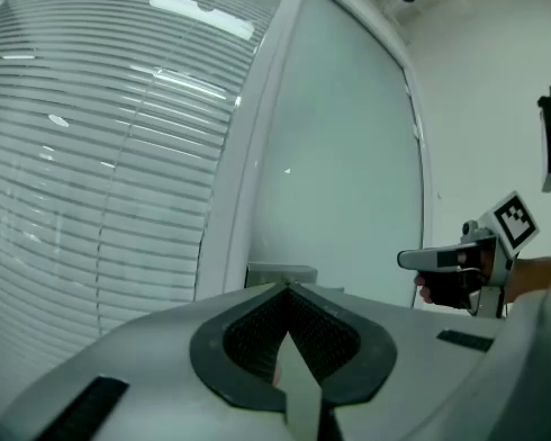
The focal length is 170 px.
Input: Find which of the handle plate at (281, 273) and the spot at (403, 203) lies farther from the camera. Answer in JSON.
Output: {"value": "spot at (403, 203)"}
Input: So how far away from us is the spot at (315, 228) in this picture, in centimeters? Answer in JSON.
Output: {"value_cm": 36.4}
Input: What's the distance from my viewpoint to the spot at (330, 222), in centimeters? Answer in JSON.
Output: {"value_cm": 38.4}
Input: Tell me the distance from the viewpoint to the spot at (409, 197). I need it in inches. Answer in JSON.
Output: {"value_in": 23.3}
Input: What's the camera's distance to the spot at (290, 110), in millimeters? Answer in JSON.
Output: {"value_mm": 323}
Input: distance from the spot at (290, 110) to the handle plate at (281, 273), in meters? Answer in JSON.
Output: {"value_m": 0.340}
